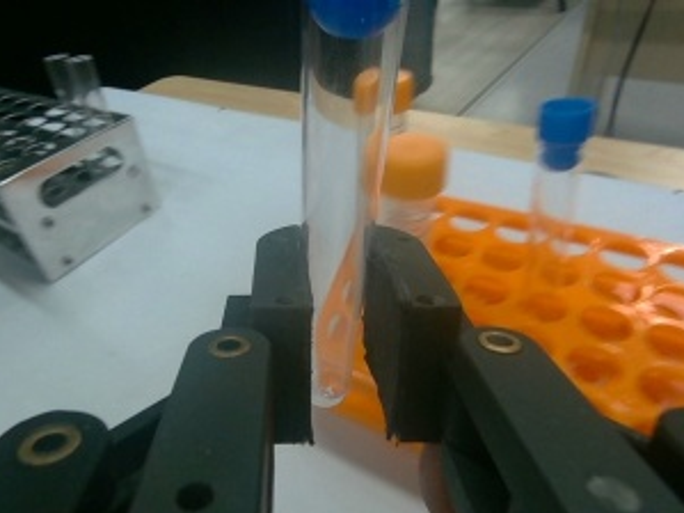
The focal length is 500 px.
Flicking between left and right images of a stereo camera here, which would appear to jump more: the blue cap seen at [568, 113] or the blue-capped tube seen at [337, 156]?
the blue-capped tube

Taking error as where the robot ended minus where it should be, in image x increasing rightward: if it should be at the blue cap seen at [568, 113] but ended at the blue-capped tube, is the error positive or negative?
negative

If one sentence says the orange rack seen at [662, 312] is not left of centre and another says the orange rack seen at [662, 312] is not right of centre, which sentence is wrong, the first or the second?
the second

If someone pokes the left side of the blue cap seen at [568, 113] from the camera's perspective, does it slide closer or farther with respect to the blue-capped tube?
farther

Compared with the blue cap seen at [568, 113], does the blue-capped tube need the focus ring turned more toward infinity?
no

